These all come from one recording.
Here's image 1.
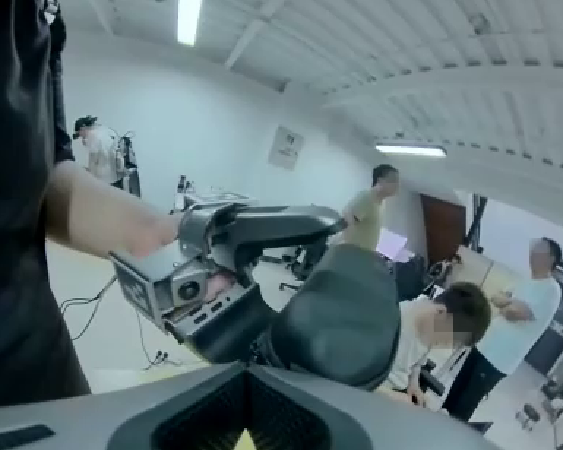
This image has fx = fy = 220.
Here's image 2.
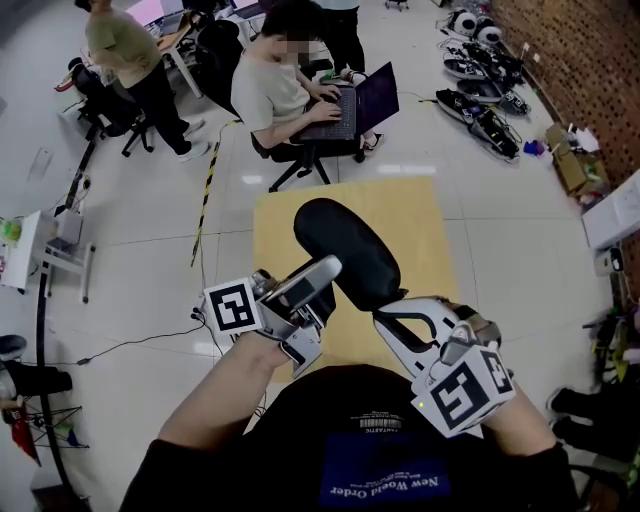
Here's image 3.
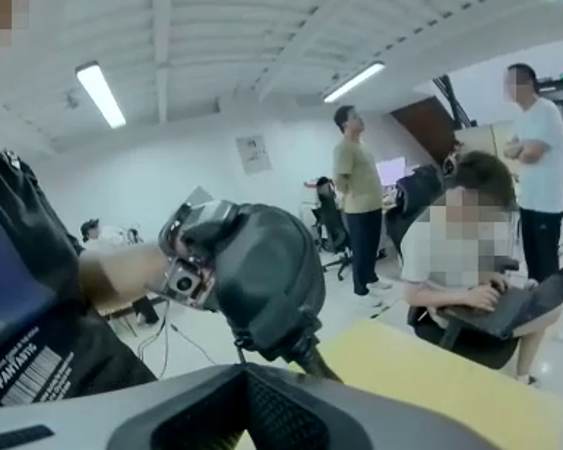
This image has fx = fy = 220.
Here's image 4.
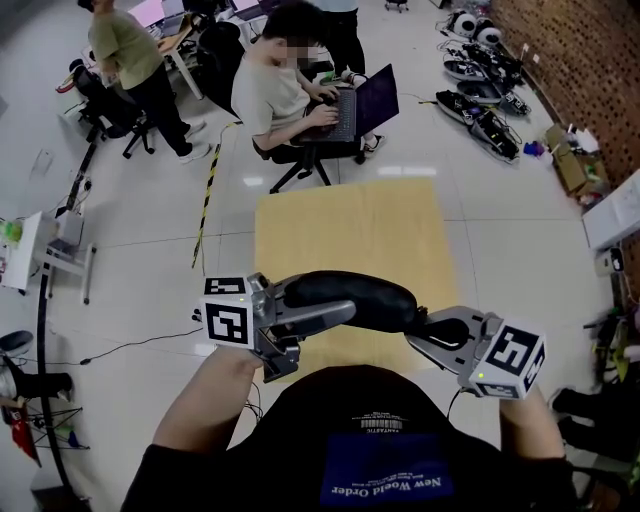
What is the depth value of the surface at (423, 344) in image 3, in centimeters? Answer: 50
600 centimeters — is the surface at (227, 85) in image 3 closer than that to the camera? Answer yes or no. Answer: Yes.
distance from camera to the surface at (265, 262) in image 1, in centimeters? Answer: 388
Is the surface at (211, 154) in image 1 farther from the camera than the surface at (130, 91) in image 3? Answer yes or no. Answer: Yes.
